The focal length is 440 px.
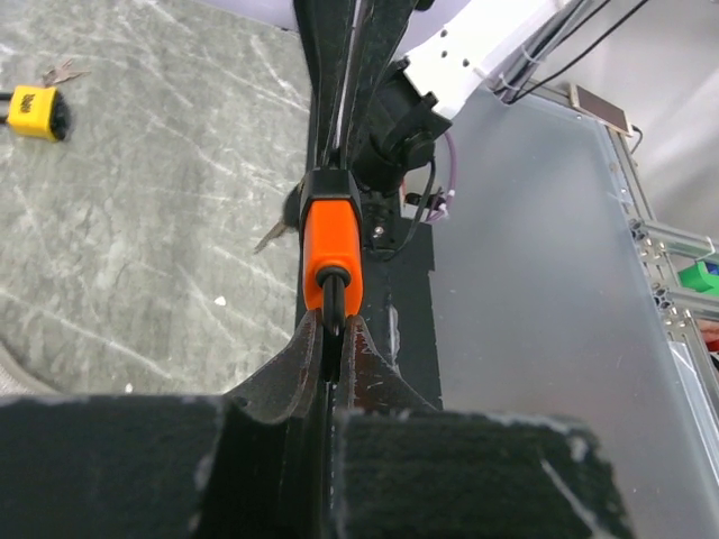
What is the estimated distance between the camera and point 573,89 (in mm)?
845

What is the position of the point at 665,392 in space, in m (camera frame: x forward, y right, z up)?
(0.575, 0.407, -0.159)

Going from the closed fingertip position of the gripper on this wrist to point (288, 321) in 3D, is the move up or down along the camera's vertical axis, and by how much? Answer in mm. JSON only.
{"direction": "down", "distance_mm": 31}

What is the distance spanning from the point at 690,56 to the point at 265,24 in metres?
0.800

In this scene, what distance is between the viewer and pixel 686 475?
1.726 feet

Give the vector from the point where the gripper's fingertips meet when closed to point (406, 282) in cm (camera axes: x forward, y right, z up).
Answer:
(34.7, 6.0, 0.6)

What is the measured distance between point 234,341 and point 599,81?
2.906ft

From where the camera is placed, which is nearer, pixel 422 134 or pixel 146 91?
pixel 422 134

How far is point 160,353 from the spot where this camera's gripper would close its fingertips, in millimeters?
284

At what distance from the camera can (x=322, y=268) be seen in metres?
0.139

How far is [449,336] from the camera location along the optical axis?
486mm

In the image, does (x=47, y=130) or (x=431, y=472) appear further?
(x=47, y=130)

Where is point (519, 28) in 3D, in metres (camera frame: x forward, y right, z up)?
(0.373, 0.138, 0.209)

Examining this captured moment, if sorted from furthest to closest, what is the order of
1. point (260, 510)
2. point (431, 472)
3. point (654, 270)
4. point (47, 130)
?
point (654, 270), point (47, 130), point (260, 510), point (431, 472)

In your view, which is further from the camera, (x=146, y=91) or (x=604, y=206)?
(x=604, y=206)

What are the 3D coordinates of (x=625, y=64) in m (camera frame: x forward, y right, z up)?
(0.845, 0.519, 0.404)

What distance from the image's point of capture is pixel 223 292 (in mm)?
419

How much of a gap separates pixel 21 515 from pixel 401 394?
0.201ft

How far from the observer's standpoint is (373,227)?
49.9 cm

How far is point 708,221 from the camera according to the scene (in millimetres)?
1293

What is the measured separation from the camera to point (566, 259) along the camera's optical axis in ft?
2.030

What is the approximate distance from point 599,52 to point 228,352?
2.844 feet

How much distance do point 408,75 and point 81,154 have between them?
0.327 m

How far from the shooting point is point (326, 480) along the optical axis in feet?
0.179

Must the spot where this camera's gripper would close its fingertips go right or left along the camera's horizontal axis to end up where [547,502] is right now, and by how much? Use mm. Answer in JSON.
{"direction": "right", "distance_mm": 19}

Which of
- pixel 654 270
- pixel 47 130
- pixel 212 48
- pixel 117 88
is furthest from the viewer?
pixel 654 270

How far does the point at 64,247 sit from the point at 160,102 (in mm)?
202
